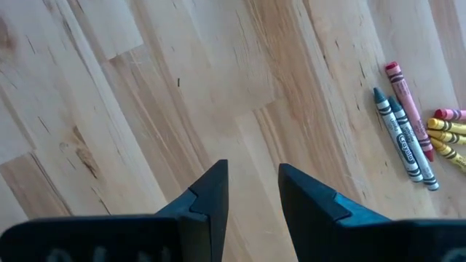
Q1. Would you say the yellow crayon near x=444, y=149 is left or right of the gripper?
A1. right

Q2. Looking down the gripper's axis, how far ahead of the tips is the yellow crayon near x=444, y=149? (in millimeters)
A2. 84 millimeters

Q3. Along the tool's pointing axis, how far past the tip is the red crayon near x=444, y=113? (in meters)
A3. 0.090 meters

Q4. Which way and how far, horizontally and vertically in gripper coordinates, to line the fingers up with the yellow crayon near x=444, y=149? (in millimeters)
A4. 164 millimeters right; 28 millimeters down

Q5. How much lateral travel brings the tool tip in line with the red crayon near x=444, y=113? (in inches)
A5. 6.3 inches right

